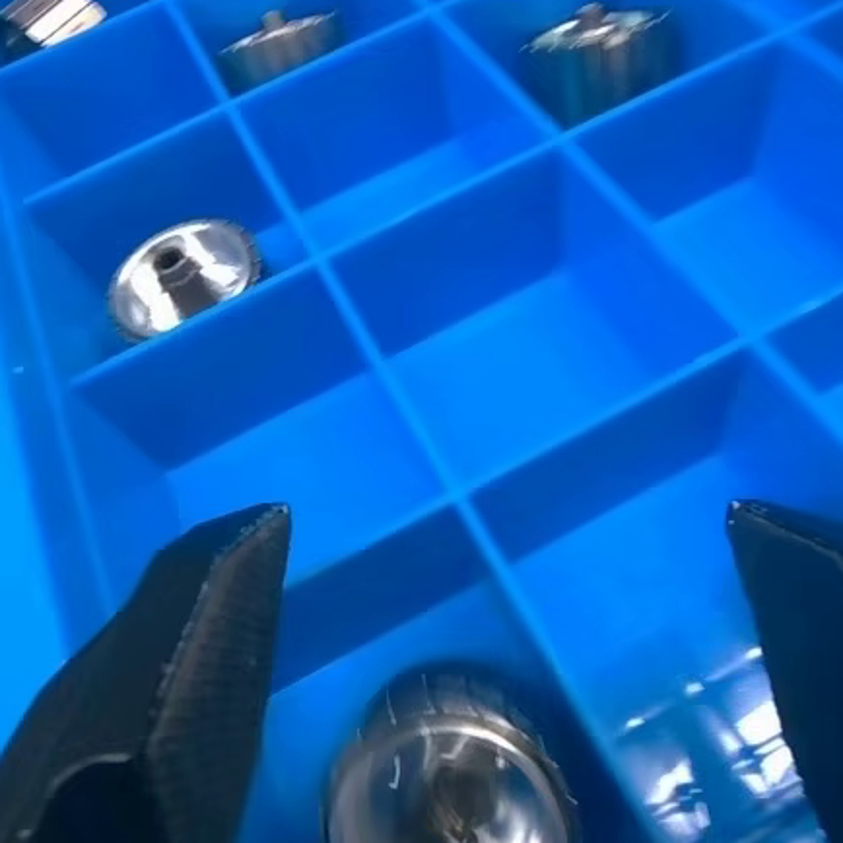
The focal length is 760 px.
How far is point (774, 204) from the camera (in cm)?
17.0
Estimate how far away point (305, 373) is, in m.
0.160
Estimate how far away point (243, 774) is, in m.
0.079
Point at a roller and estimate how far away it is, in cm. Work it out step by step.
Location: (447, 805)
Edge pixels: (325, 793), (570, 793)
Span in the image = 570 - 325 = 245 px
Actual span ≈ 3.3 cm
Distance from the camera = focal length × actual span / span in the image = 760 × 3.3 / 245 = 10.2 cm
